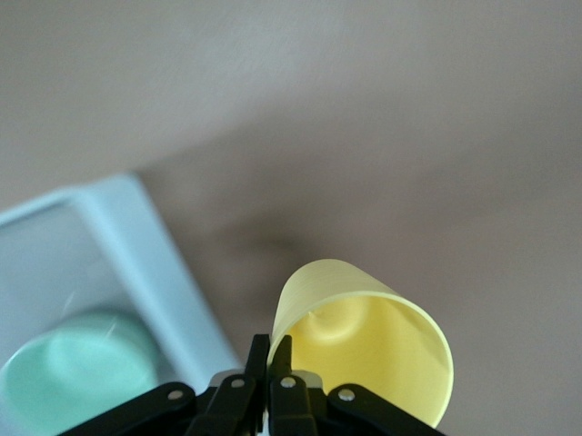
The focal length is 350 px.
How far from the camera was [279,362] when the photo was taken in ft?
0.444

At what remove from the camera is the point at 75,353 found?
12.64 inches

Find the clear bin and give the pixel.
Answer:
(137,245)

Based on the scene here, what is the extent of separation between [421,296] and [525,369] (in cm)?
18.3

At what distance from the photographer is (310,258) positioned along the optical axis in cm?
33.4

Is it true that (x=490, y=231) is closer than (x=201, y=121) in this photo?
No

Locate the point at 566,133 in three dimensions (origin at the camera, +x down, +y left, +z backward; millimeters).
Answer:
(-80, -246, -315)

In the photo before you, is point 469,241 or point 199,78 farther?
point 469,241

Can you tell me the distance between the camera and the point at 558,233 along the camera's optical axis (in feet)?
1.164

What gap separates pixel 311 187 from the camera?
12.19 inches

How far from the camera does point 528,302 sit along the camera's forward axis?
15.11 inches

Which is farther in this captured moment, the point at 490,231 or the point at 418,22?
the point at 490,231

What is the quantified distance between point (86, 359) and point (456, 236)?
37.1 cm

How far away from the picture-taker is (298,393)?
0.366 feet

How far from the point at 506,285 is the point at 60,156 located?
44.0 cm

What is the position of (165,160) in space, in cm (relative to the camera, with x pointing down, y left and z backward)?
(-5.1, 10.5, -28.9)

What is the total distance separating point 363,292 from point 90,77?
0.258m

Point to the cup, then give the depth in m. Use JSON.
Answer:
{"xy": [365, 340], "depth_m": 0.231}

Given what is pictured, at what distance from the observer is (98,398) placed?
12.97 inches
